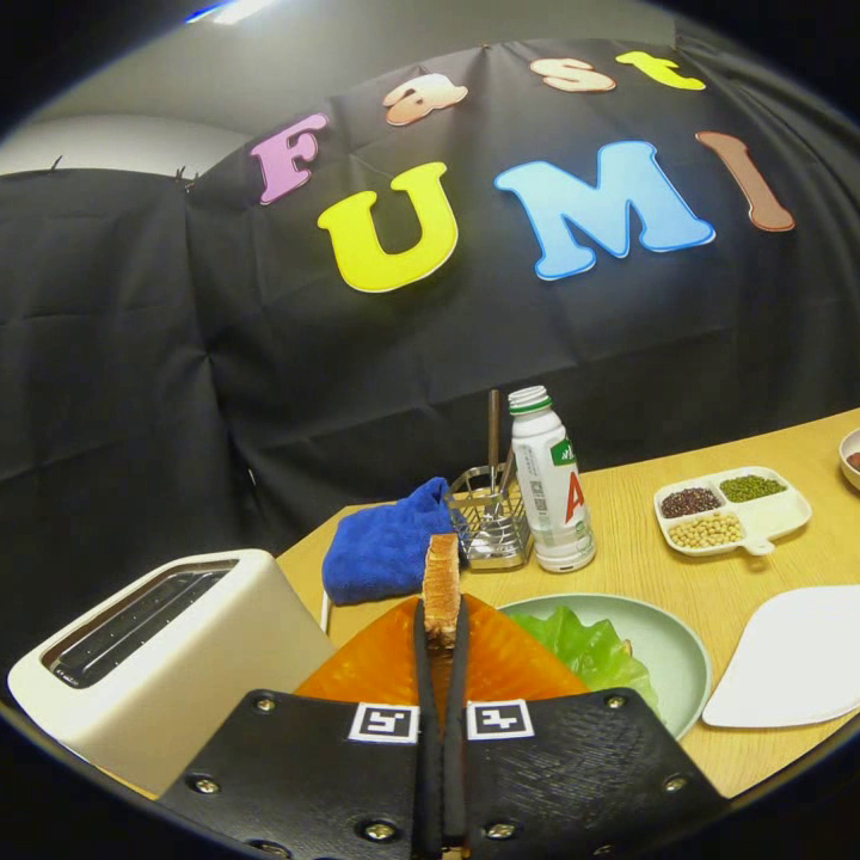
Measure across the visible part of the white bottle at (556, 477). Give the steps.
Physical span ≈ 5.5 cm
Edge pixels: (520, 486), (577, 472)
Apparent span = √((577 - 520)² + (486 - 472)²) = 59 px
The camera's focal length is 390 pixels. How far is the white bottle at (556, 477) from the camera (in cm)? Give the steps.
Distance from the camera = focal length × physical span / apparent span = 390 × 5.5 / 59 = 36.4 cm
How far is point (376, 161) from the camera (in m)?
0.633
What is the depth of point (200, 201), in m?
0.779
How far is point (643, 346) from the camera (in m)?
0.589
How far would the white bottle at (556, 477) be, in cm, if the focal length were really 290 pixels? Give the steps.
Distance from the camera = focal length × physical span / apparent span = 290 × 5.5 / 59 = 27.0 cm
